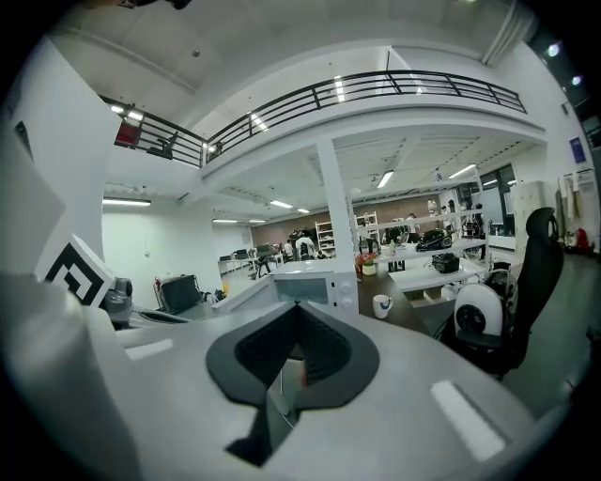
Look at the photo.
<question>Of point (x=350, y=159) and the microwave near (x=315, y=282), which one is farther from the camera?</question>
<answer>Point (x=350, y=159)</answer>
<question>With point (x=283, y=158) as zero, what's the depth of point (x=360, y=149)? Give it in metres. A rough figure will do.</question>
<answer>0.3 m</answer>
<question>How far into the scene is point (x=285, y=112), counting from the camera? Give it in metres. A rough figure will do.</question>
<answer>1.9 m</answer>
